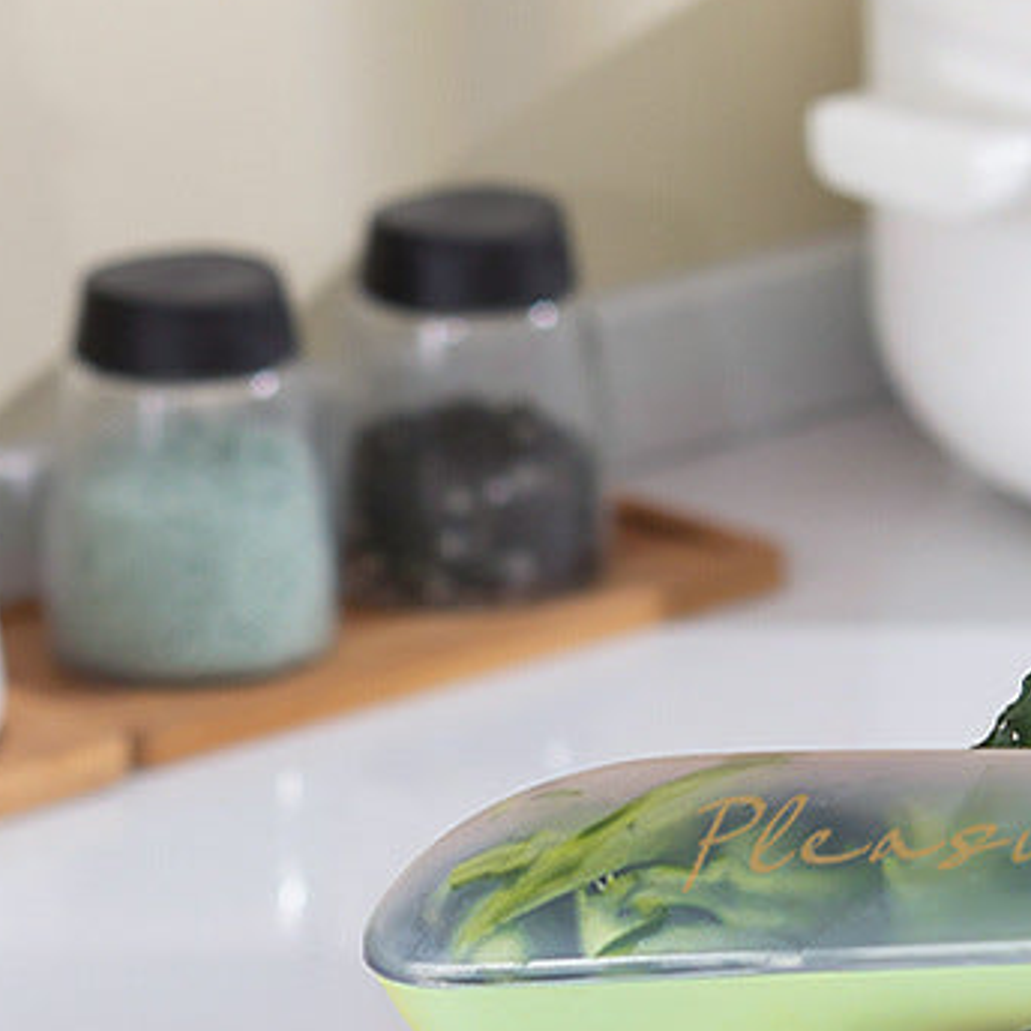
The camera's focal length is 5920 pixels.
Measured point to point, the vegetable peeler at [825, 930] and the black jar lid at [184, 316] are 1.9 feet apart.
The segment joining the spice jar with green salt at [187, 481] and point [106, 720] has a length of 0.2 feet.
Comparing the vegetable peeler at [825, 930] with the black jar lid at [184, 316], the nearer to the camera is the vegetable peeler.
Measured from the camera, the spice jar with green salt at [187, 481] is 4.3 feet away.
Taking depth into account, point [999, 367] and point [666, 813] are 2.1 feet apart.
